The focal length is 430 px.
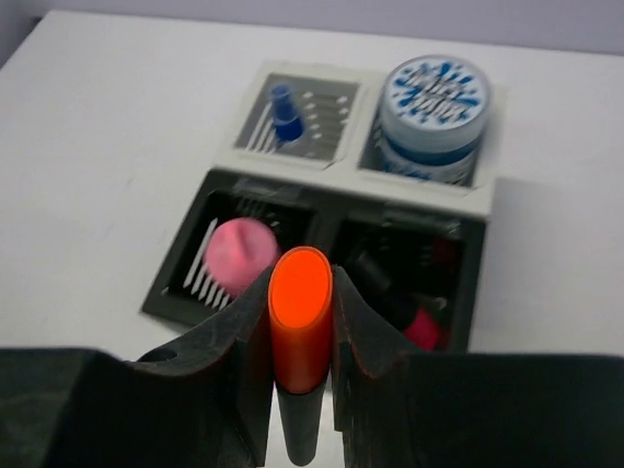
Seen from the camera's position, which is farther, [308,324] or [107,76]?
[107,76]

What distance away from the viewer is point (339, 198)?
0.272 metres

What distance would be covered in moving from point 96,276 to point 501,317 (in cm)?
37.6

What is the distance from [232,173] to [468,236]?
0.519 ft

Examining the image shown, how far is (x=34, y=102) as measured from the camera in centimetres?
56.3

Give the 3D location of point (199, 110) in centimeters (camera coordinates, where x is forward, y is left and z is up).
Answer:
(50.8, 13.3, 14.7)

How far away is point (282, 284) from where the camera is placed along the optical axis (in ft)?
0.388

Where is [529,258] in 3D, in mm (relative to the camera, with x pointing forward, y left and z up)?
(366, -187, -21)

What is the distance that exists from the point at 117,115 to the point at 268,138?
29.0cm

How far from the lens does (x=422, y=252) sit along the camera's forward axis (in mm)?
278

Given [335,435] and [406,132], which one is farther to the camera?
[335,435]

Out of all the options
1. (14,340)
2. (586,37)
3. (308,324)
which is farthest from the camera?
(586,37)

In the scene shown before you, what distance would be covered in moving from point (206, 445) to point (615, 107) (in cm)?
50.5

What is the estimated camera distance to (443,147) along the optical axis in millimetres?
251

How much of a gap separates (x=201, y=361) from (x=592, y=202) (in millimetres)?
413

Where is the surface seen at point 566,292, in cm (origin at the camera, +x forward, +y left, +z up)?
(34.8, -21.0, -4.8)

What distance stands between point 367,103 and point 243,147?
9.5cm

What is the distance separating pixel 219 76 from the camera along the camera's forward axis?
52.9 centimetres

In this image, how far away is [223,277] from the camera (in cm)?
23.9

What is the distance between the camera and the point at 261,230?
0.248 m

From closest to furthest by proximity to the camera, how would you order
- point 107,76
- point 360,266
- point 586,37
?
point 360,266
point 586,37
point 107,76

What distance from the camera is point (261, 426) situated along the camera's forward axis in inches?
4.52

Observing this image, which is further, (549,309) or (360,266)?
(549,309)
